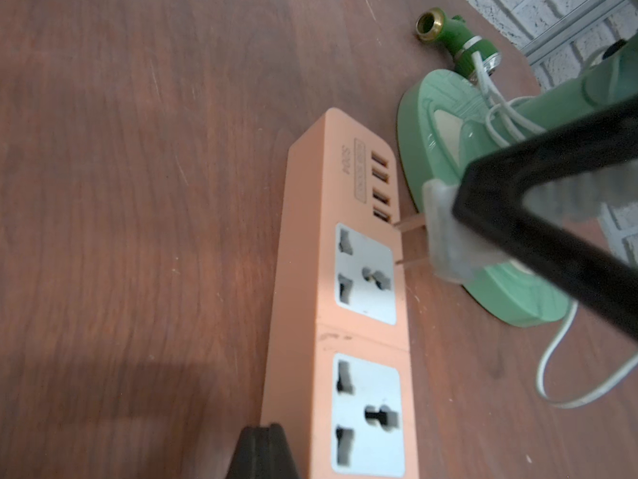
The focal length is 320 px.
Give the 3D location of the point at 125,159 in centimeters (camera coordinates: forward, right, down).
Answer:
(11.0, -7.2, -2.8)

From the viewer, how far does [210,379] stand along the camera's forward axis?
105 millimetres

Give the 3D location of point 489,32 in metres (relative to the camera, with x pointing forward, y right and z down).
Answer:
(0.549, 0.250, -0.292)

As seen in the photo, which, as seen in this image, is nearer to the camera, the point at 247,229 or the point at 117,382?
the point at 117,382

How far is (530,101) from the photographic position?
0.269 m

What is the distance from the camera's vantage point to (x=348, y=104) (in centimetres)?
22.0

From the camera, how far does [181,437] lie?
94mm

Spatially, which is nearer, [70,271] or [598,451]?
[70,271]

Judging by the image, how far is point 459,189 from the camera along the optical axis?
3.88 inches

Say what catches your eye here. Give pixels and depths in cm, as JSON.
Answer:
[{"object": "plug", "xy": [449, 239], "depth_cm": 10.1}]

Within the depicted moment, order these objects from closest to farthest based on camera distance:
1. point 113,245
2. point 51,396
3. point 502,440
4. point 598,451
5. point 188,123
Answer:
point 51,396 → point 113,245 → point 188,123 → point 502,440 → point 598,451

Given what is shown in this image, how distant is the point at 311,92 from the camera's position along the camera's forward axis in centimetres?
19.9

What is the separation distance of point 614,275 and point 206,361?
0.107m

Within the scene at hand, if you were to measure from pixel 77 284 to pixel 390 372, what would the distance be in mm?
109

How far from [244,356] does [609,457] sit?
34.3cm

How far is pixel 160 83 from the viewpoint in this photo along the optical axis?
13.1 cm

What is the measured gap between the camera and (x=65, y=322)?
0.271ft

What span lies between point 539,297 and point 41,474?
0.944 ft
